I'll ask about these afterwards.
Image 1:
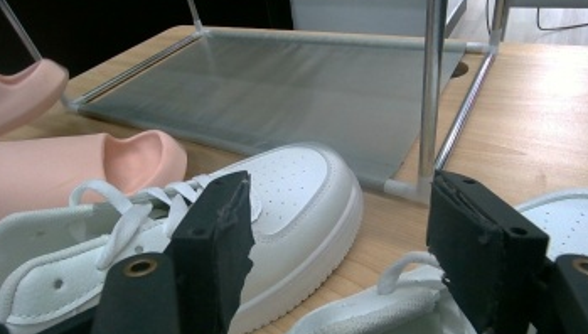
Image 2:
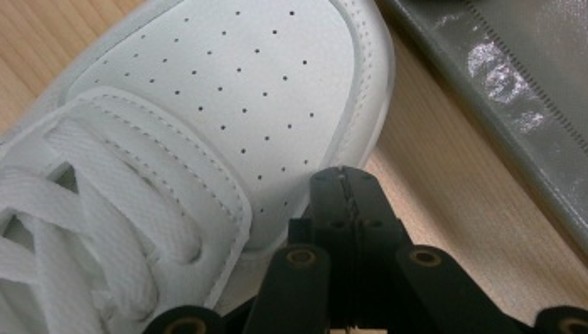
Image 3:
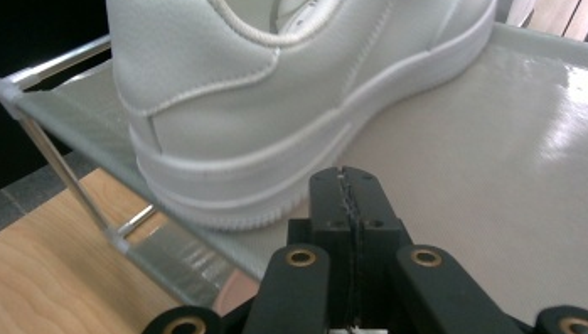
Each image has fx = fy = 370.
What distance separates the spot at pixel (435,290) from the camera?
6.0 cm
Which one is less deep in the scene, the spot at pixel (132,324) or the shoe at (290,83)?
the shoe at (290,83)
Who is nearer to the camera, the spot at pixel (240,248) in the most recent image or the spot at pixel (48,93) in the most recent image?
the spot at pixel (240,248) in the most recent image
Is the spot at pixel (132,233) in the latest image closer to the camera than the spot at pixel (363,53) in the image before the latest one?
no
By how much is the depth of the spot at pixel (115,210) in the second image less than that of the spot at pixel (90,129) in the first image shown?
36.5 cm
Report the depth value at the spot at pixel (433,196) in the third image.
17.2 cm
